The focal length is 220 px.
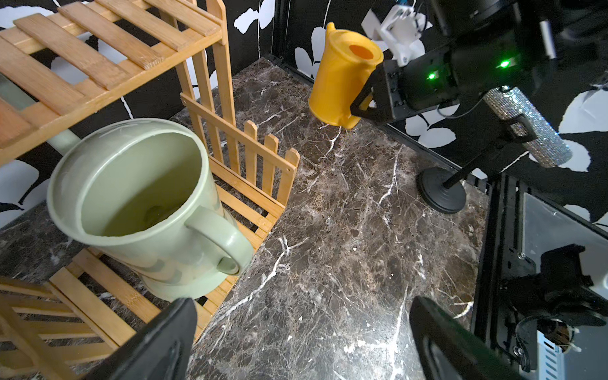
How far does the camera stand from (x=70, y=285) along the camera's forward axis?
1.017 ft

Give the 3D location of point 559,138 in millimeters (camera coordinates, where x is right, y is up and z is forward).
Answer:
(399, 76, 350)

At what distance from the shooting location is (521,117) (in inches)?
13.71

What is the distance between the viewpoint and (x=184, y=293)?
0.301 m

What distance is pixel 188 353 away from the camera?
0.087m

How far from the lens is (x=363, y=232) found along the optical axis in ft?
1.476

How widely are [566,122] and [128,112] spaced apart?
2.943 ft

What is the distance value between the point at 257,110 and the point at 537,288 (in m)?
0.621

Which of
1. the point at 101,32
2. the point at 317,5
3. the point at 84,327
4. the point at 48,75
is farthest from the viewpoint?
the point at 317,5

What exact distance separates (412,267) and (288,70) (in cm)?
59.2

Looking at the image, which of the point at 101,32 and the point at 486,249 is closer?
the point at 101,32

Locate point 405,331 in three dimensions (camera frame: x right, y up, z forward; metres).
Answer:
(0.166, -0.217, 0.381)

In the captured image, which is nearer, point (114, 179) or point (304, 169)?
point (114, 179)

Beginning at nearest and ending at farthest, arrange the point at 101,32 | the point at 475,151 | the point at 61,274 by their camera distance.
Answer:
the point at 101,32 < the point at 61,274 < the point at 475,151

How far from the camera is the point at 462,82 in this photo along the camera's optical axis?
0.202 meters

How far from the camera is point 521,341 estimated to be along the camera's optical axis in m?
0.390

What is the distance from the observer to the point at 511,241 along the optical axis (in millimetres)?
490

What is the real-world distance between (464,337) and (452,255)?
1.532ft

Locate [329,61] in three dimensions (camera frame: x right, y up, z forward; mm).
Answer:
(38, 180, 326)

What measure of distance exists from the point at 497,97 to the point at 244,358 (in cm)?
53.0

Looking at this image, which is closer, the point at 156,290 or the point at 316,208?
the point at 156,290

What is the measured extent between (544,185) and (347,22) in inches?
24.66

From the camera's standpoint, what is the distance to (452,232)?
0.488m
